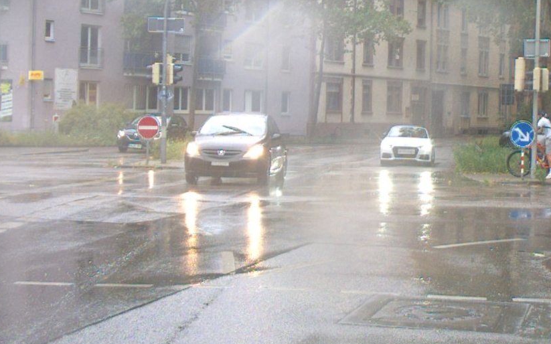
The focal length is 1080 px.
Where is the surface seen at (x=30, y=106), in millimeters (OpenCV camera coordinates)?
(-11863, -3069, 54303)

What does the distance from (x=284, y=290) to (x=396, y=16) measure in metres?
60.2

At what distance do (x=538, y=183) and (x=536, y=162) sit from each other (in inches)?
103

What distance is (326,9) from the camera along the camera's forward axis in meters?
64.3

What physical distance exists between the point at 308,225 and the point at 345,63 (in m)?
62.4

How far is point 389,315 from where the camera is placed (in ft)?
26.7

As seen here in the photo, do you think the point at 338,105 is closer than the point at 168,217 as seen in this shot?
No

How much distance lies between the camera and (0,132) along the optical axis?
1827 inches

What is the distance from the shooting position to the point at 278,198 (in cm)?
1863

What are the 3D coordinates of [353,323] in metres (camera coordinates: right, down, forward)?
(0.57, 1.05, 7.94)

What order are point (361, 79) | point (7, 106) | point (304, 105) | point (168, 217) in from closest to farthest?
point (168, 217) → point (7, 106) → point (304, 105) → point (361, 79)

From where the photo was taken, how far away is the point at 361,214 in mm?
15665

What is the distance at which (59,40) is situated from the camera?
55.5 metres

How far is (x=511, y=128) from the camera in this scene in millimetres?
27111

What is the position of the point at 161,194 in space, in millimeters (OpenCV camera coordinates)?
(-3124, 575, 30435)

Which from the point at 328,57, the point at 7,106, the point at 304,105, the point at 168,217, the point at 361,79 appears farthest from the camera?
the point at 361,79

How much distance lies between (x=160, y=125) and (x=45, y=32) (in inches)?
1037

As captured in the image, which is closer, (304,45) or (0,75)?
(0,75)

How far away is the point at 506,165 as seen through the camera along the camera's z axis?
31815 mm

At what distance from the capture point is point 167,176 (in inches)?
1199

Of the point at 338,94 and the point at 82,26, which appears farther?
the point at 338,94

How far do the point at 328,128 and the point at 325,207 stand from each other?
191 ft

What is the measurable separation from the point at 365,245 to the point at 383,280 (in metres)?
2.17
